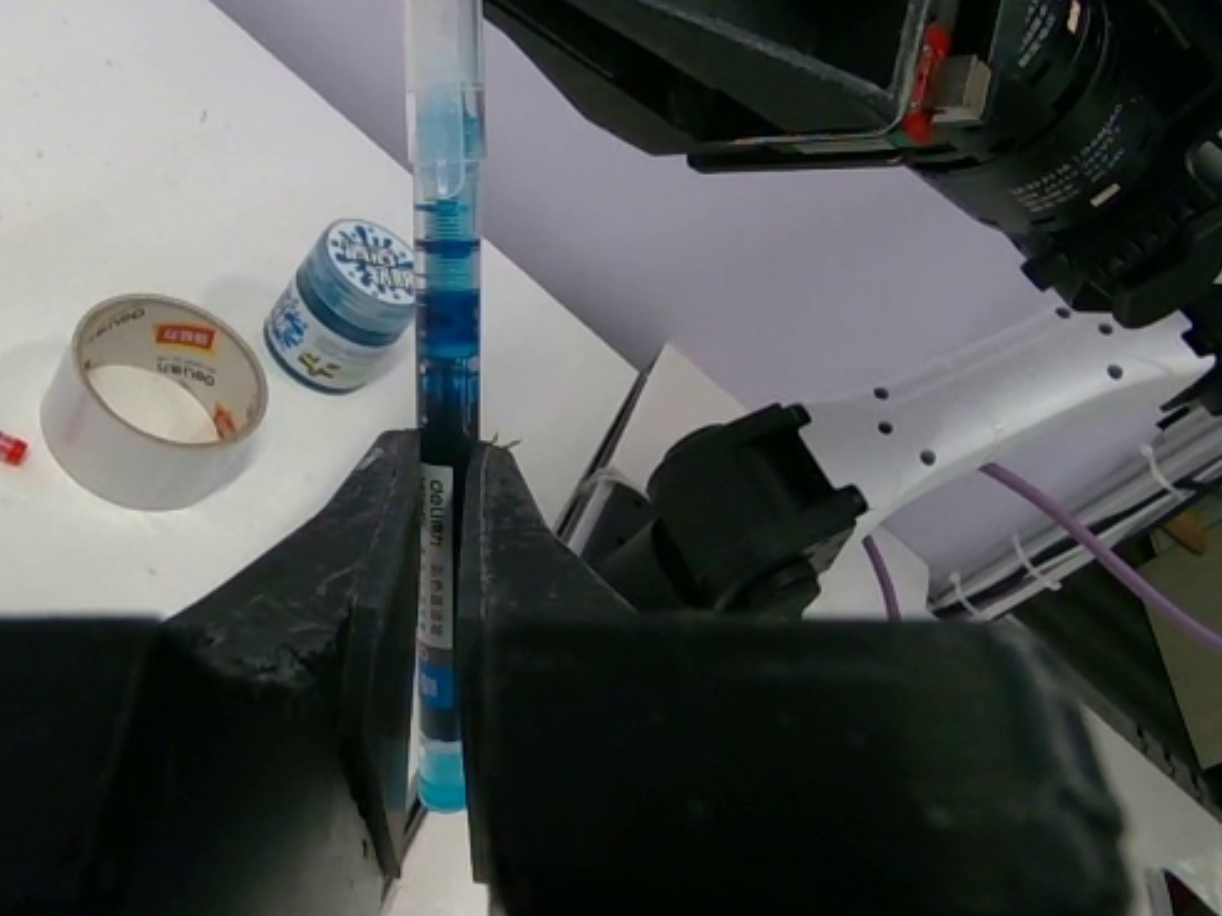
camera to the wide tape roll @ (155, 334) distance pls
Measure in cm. 44.8
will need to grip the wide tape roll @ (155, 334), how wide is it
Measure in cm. 7.7
